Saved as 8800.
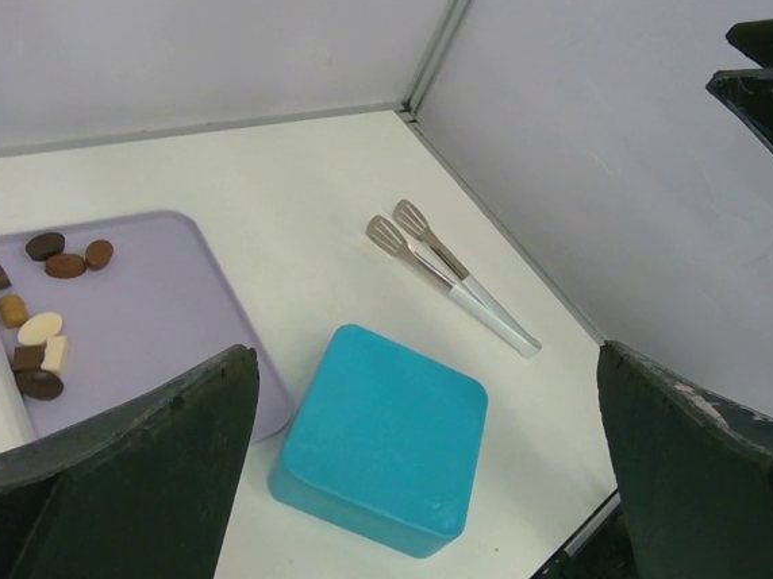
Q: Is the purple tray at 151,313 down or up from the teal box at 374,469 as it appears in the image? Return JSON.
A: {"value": "up"}
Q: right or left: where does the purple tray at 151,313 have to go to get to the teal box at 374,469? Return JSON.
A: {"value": "right"}
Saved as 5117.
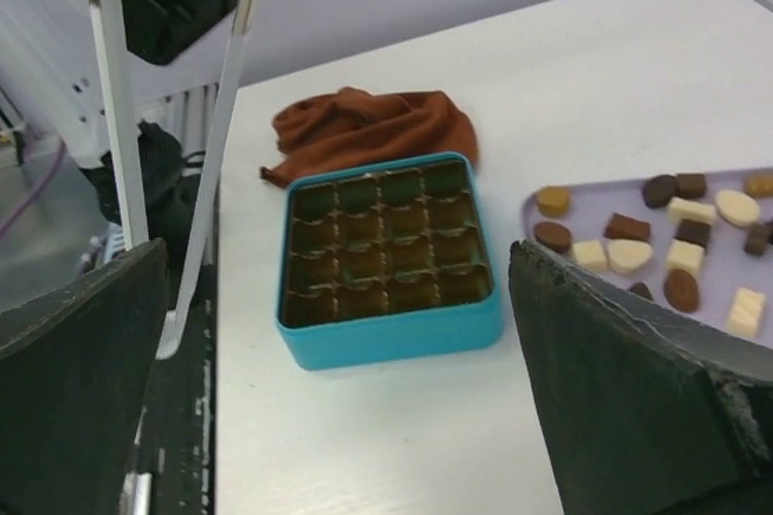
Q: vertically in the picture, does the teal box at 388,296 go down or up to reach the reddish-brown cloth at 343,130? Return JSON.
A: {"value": "up"}
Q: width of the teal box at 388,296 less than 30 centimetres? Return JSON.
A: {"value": true}
